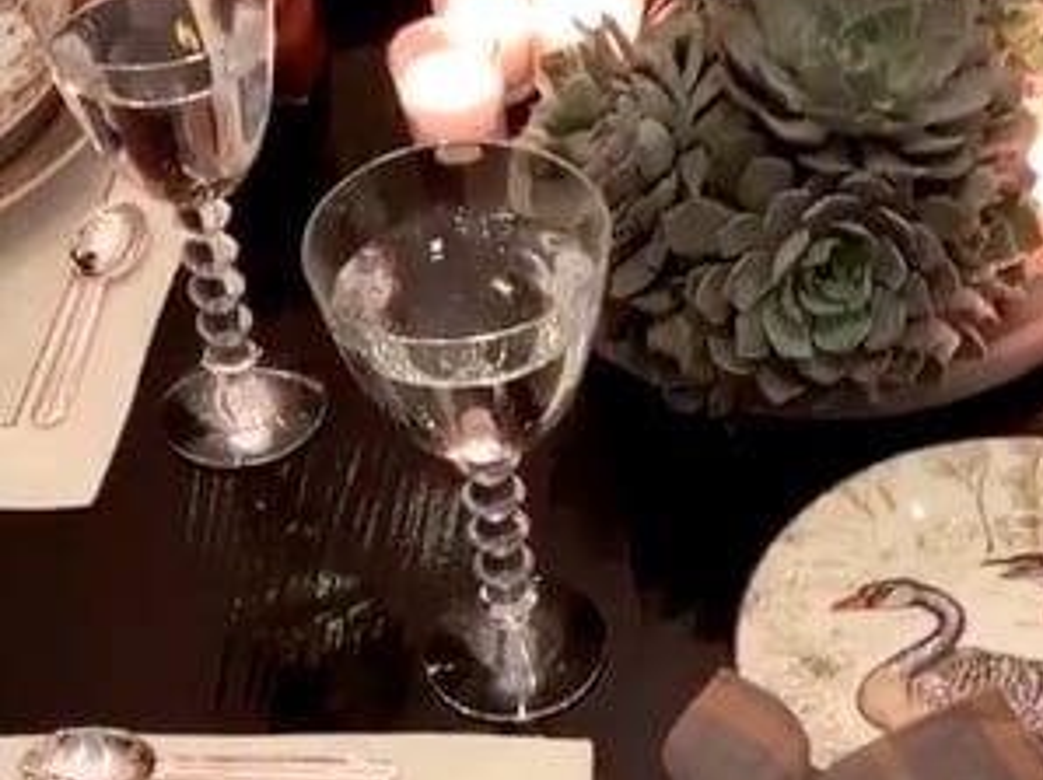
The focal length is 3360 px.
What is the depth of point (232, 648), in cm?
113.4
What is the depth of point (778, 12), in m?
1.127
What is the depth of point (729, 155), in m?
1.131
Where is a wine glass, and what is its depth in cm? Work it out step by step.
Position in the image: (474, 379)
Endpoints: (439, 148), (530, 722)
Span in the image = sqrt((530 - 439)**2 + (722 - 148)**2) = 581 px
Physical span ~ 19.5 cm
Distance = focal length * physical span / span in the image = 3360 * 19.5 / 581 = 112.8 cm
